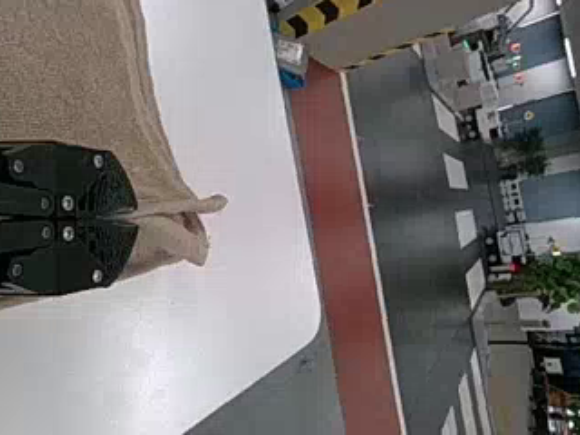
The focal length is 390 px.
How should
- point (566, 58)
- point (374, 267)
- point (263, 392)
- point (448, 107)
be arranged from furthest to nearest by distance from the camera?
1. point (566, 58)
2. point (448, 107)
3. point (374, 267)
4. point (263, 392)

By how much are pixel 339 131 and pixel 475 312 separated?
458.1 cm

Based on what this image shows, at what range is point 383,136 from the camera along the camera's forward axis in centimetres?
370.9

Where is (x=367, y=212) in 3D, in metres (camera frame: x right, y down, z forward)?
(0.578, -0.035, 3.025)

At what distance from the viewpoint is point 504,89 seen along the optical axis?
35.962 feet

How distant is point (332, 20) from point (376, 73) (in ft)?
6.123

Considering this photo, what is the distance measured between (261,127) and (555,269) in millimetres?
9220

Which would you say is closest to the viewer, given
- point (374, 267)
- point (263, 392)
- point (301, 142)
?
point (263, 392)

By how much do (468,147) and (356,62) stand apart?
6.837m

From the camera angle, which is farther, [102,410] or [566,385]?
[566,385]

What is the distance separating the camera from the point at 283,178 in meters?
0.460

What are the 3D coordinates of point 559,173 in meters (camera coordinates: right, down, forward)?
(7.706, -1.278, 11.641)

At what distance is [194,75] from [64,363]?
260mm

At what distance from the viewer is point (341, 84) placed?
10.033 ft

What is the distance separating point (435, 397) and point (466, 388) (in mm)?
1389

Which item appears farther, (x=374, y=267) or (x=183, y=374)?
(x=374, y=267)

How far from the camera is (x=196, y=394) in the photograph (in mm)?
302

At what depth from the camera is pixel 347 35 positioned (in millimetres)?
2342

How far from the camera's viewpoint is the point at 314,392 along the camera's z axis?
6.664 ft

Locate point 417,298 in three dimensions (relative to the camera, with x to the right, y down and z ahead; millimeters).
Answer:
(1183, 751, 3731)

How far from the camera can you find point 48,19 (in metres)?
0.230

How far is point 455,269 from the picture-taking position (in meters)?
5.507

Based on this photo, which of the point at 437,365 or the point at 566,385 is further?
the point at 566,385
